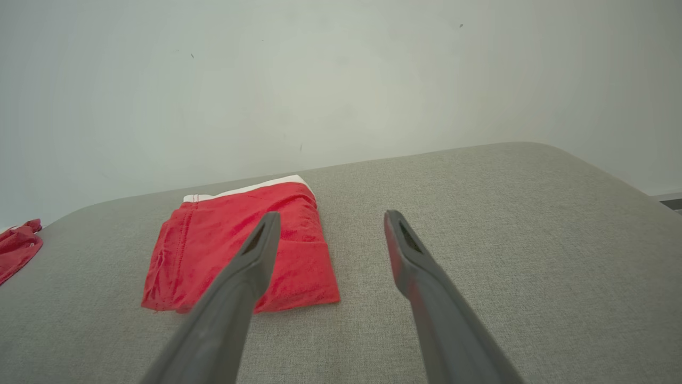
Question: Give me the range from the camera to point [616, 163].
Answer: Around 63.2 cm

Question: Give me the range from the camera to point [299, 305].
Answer: Around 21.0 cm

Question: Give me the range from the camera to point [434, 252].
Answer: Around 25.6 cm

Question: Give me the range from the camera to point [607, 116].
Answer: Around 57.8 cm

Question: Give me the range from the camera to point [626, 192].
Answer: Around 30.2 cm

Question: Give me the range from the camera to point [300, 191].
Answer: Around 29.4 cm

